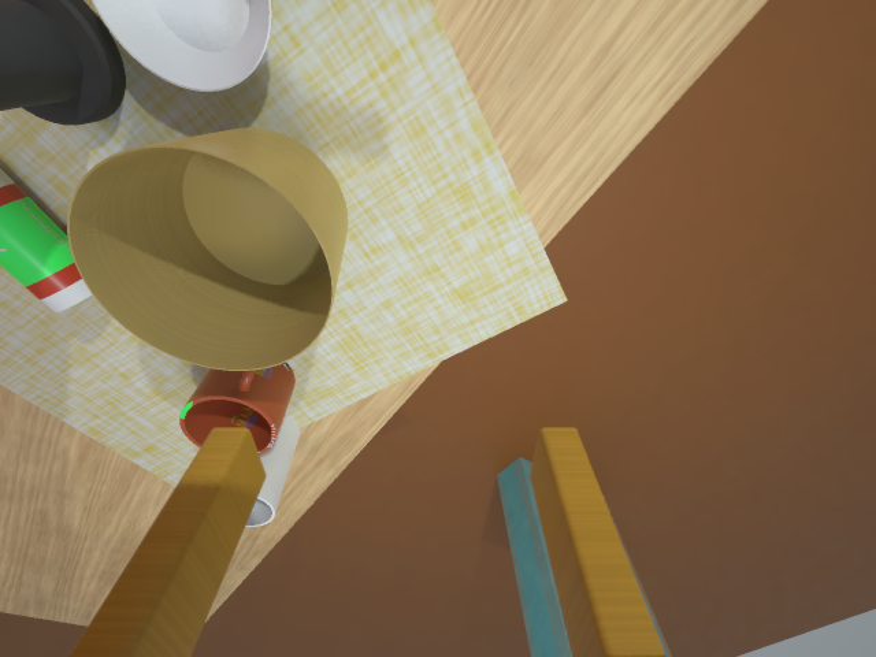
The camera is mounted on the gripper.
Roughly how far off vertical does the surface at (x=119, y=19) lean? 37°.
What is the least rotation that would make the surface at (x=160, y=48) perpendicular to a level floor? 39°.
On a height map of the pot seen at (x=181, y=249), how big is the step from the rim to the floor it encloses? 0.119 m.
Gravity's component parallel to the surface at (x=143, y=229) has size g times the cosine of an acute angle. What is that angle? 4°.
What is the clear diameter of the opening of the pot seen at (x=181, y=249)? 0.155 m.
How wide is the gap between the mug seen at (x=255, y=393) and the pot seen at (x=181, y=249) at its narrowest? 0.058 m.
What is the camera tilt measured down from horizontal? 55°.
